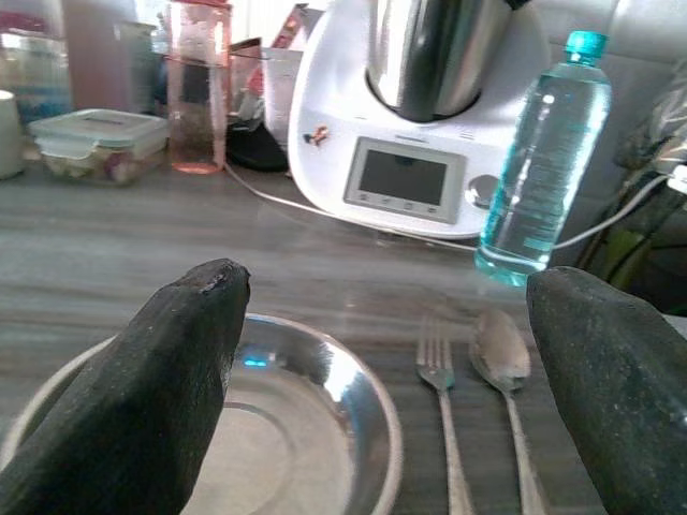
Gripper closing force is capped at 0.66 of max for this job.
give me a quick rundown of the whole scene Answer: A grey streaky countertop holds a round shiny metal dish at lower left, with a fork and a spoon to its right. Behind them are a white kitchen appliance with a metal jug, a clear bottle with a teal cap, and some containers on the left. Two dark gripper fingers reach in from the bottom corners.
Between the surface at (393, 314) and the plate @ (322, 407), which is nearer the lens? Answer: plate @ (322, 407)
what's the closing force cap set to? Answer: It's capped at 0.66 of max.
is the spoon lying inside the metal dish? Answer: No, it's on the countertop to the right of the dish.
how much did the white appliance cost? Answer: Can't tell the price from a photo.
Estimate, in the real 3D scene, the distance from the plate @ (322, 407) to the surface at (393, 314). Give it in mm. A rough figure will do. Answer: 133
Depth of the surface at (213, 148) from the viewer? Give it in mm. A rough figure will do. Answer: 608
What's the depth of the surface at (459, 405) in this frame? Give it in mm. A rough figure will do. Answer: 266
